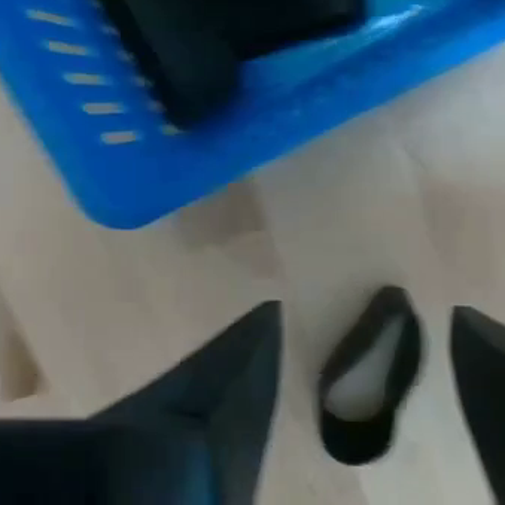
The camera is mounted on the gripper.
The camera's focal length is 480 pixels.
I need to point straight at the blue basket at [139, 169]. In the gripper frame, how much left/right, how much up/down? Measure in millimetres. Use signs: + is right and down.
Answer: -51, -32
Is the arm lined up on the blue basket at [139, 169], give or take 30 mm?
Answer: Nope
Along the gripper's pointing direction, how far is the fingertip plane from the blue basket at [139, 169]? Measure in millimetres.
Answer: 9
